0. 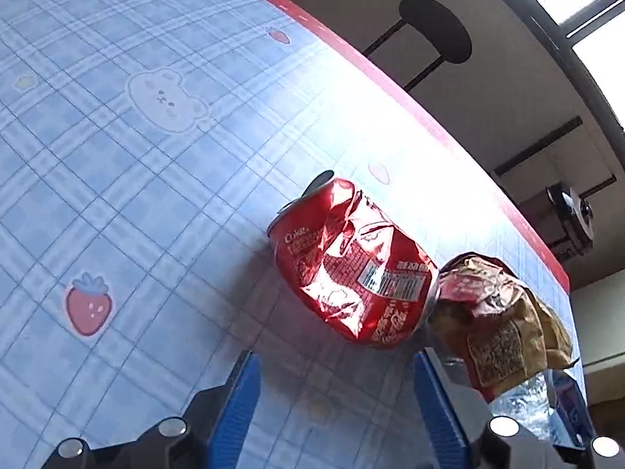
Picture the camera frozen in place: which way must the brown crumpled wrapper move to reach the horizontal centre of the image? left
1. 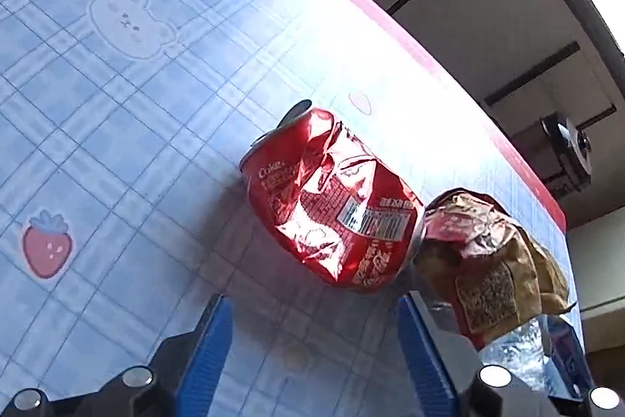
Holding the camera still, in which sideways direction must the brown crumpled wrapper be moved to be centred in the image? left
